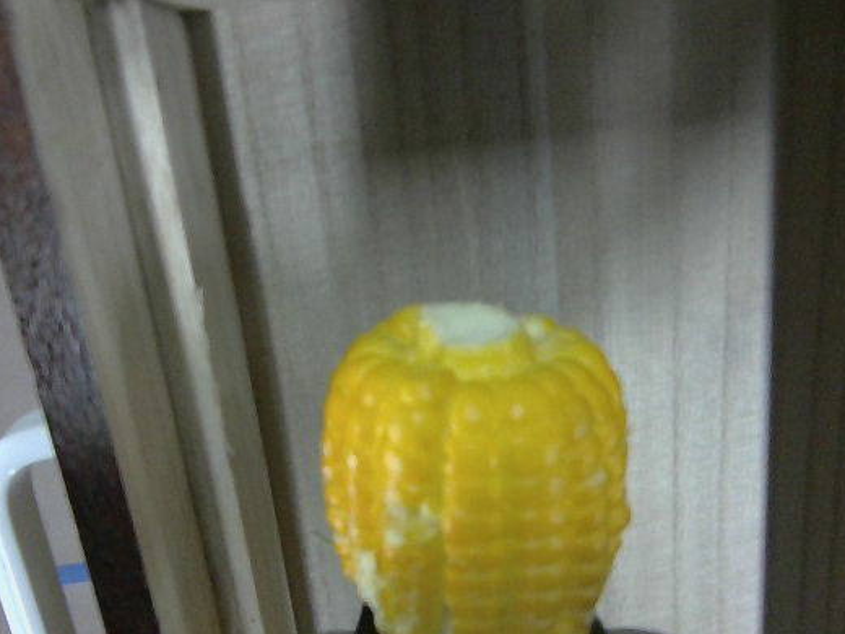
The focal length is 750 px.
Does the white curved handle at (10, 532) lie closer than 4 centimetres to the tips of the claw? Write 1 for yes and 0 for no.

0

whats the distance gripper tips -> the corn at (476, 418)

Around 72 millimetres.

